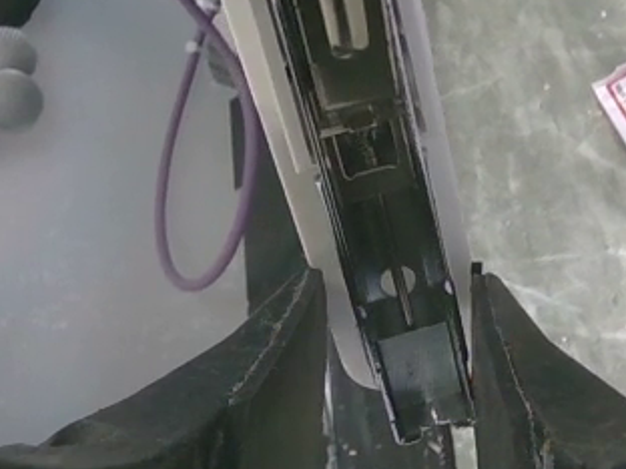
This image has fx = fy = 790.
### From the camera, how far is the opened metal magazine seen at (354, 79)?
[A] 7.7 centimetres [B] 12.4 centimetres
[B] 12.4 centimetres

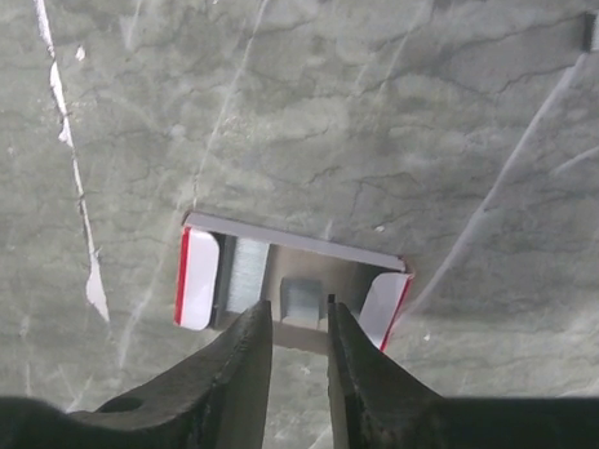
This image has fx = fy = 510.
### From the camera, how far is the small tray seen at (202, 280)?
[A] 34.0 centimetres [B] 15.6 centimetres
[B] 15.6 centimetres

